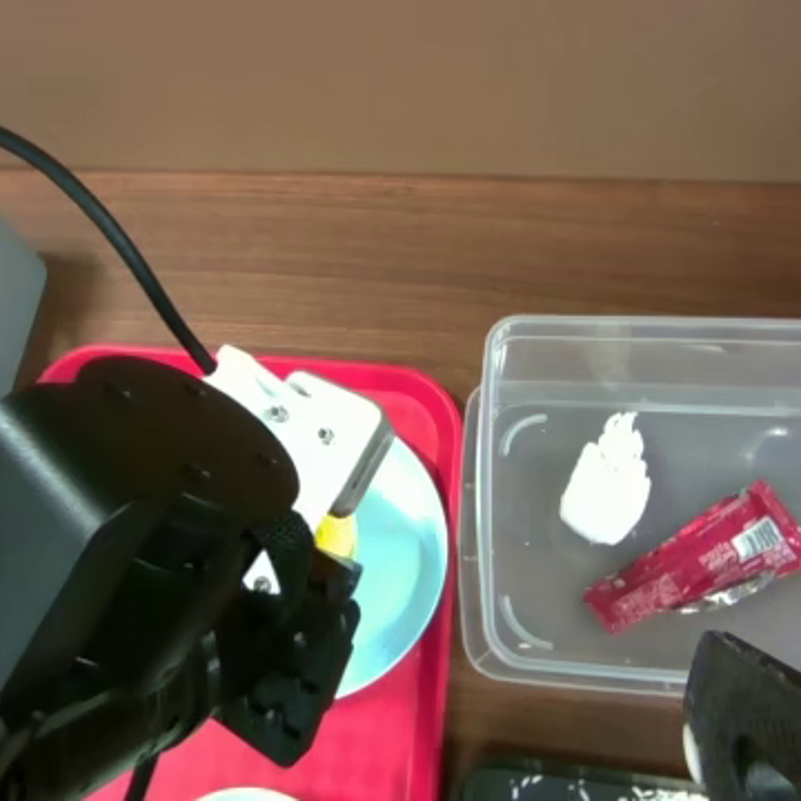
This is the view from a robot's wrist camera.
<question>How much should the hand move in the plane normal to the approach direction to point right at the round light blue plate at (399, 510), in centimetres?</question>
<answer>right 3.5, then down 18.2</answer>
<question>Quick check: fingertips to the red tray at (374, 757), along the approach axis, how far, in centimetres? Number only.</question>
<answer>21.3</answer>
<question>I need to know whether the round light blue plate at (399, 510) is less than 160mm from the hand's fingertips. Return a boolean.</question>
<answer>False</answer>
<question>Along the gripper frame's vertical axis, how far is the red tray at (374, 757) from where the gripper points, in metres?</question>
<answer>down 0.281</answer>
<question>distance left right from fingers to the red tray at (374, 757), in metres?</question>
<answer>right 0.018</answer>
